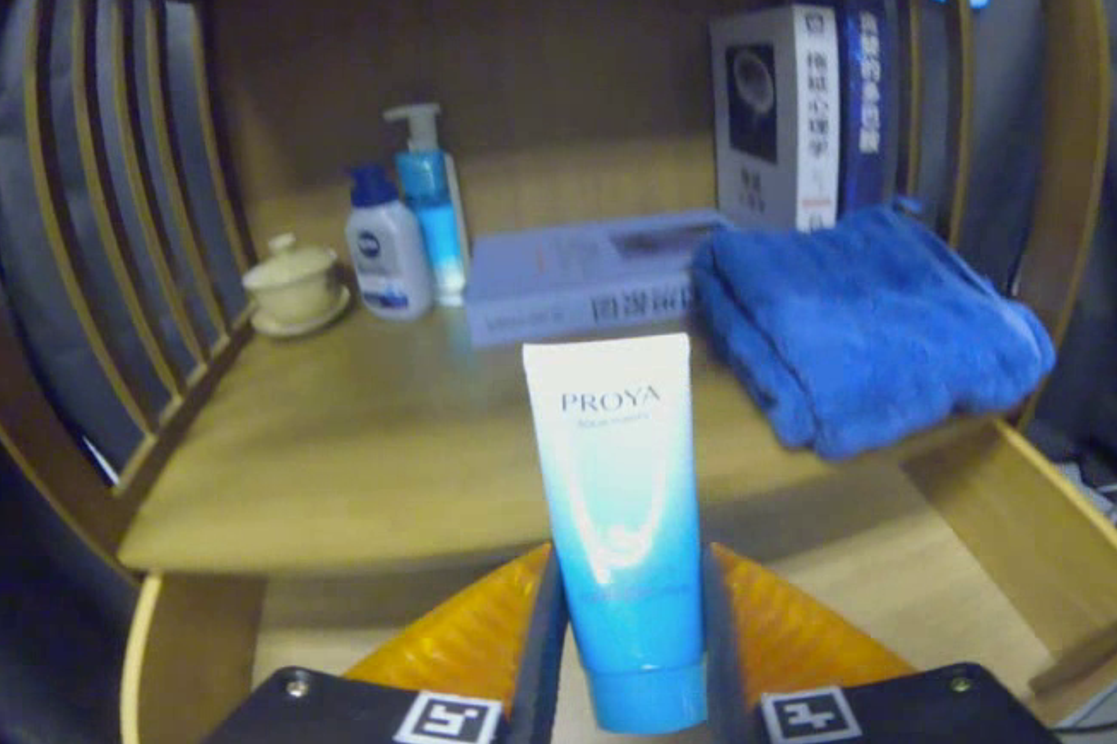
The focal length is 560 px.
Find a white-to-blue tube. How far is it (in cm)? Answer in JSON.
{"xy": [604, 385], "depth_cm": 12.1}
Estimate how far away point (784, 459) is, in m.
0.259
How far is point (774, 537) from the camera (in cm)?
34.1
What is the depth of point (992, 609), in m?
0.263
